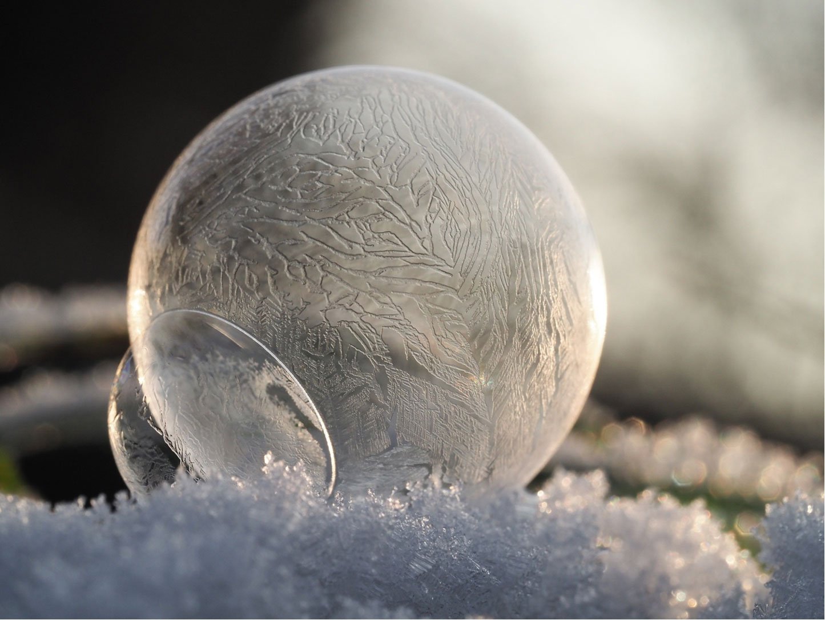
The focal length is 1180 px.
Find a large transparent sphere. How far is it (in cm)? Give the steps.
Location: (366, 288)
Edges: (129, 282), (604, 295)
Apparent size = √((604 − 129)² + (295 − 282)²) = 475 px
True size ≈ 4.5 cm
Depth = focal length × true size ÷ apparent size = 1180 × 4.5 ÷ 475 = 11.2 cm
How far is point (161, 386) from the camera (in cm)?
10.9
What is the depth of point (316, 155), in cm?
11.2
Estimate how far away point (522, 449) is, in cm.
11.7
